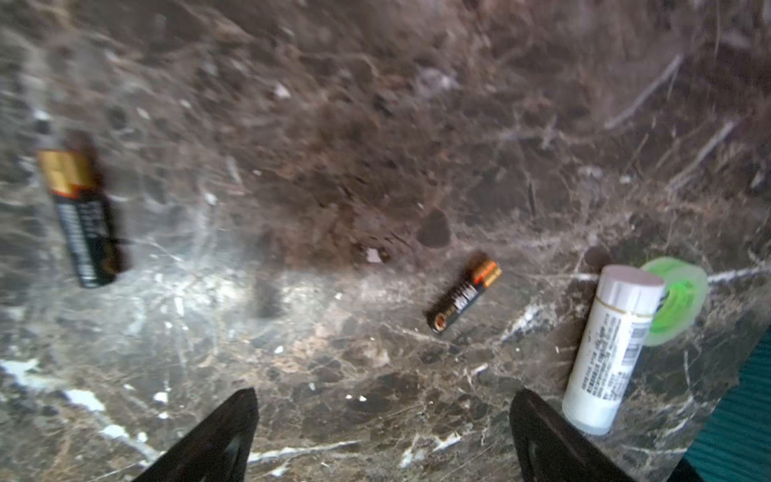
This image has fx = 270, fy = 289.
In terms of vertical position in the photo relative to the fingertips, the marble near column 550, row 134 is further up.
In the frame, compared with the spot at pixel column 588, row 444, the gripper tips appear higher.
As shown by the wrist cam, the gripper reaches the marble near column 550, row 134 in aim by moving up.
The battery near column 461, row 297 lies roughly 0.060 m from the fingertips.
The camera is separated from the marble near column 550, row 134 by 0.120 m.
